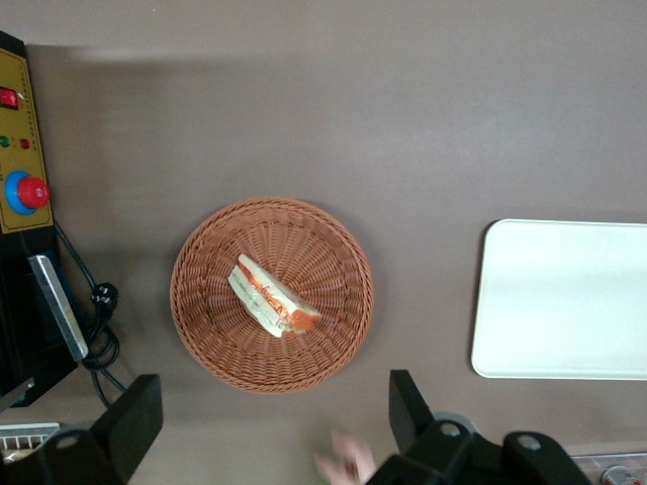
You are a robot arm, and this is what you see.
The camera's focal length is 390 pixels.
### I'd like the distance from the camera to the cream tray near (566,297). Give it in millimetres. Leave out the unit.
637

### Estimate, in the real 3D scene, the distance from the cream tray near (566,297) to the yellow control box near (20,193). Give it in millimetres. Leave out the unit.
813

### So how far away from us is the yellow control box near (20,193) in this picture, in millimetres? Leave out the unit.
502

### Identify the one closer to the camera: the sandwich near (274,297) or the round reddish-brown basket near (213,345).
sandwich

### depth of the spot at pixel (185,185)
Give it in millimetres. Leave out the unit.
589

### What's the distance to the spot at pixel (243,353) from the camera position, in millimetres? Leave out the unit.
616

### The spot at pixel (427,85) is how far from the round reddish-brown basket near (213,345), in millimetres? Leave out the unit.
504

